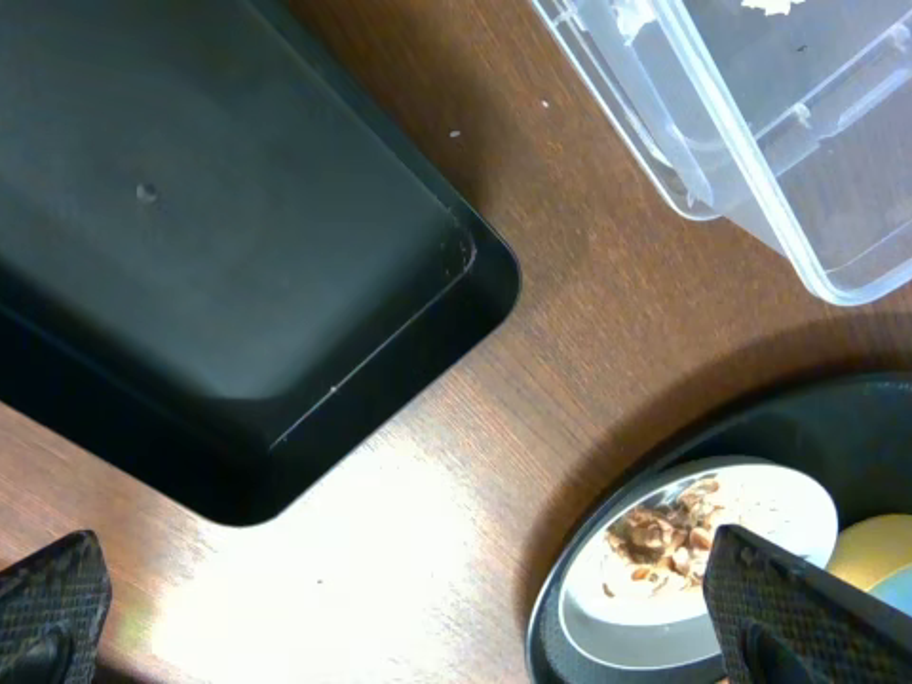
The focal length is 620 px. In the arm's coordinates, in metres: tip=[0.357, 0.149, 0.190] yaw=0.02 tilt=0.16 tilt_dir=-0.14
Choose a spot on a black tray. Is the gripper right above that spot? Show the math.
Black tray: at (130, 215)
Where the gripper would land: (342, 210)
Error right in the image ≈ -0.091 m
Error up in the image ≈ 0.001 m
Image right, in the arm's axes = (cos(yaw), sin(yaw)) = (cos(0.02), sin(0.02)) = (1.000, 0.020)
Image up, in the arm's axes = (-sin(yaw), cos(yaw)) = (-0.020, 1.000)
Move = error right · image right + error up · image up = -0.091 · (1.000, 0.020) + 0.001 · (-0.020, 1.000) = (-0.091, -0.001) m
New position = tip + move = (0.357, 0.149) + (-0.091, -0.001) = (0.266, 0.148) m
Length of the move = √((-0.091)² + (-0.001)²) = 0.091 m
Lined up (within 0.02 m)? 0.091 ≥ 0.02, so no
